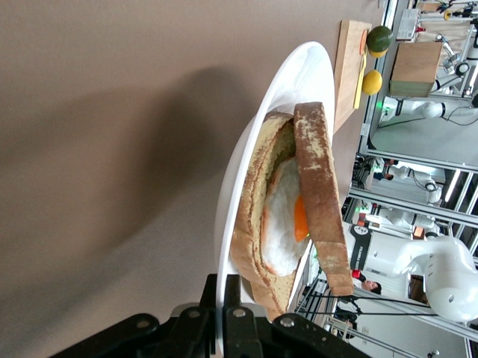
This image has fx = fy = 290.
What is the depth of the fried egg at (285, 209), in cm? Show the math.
Actual size ≈ 7.9 cm
Edges: (285, 160), (285, 275)
Apparent size = 275 − 160 = 115 px
Depth = focal length × actual size / apparent size = 290 × 7.9 / 115 = 19.9 cm
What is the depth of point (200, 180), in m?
0.26
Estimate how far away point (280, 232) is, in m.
0.18
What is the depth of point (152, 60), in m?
0.18
